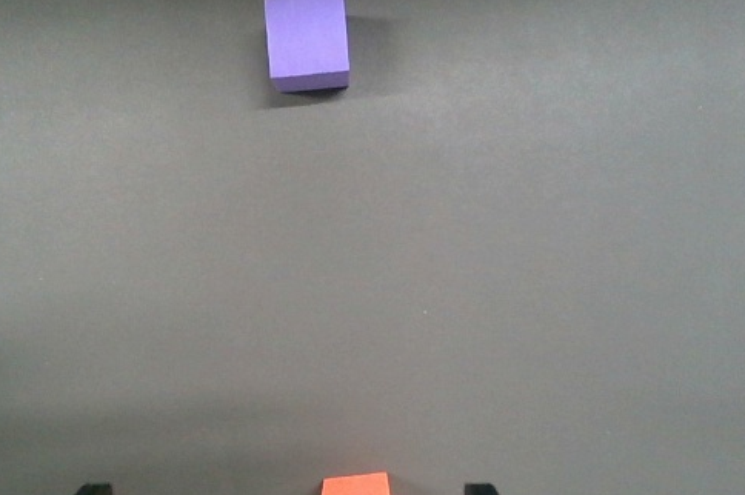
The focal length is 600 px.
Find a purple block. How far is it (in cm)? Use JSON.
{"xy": [304, 23], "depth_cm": 47.8}
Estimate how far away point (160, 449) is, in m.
0.581
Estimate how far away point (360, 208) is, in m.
0.540
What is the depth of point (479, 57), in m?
0.518
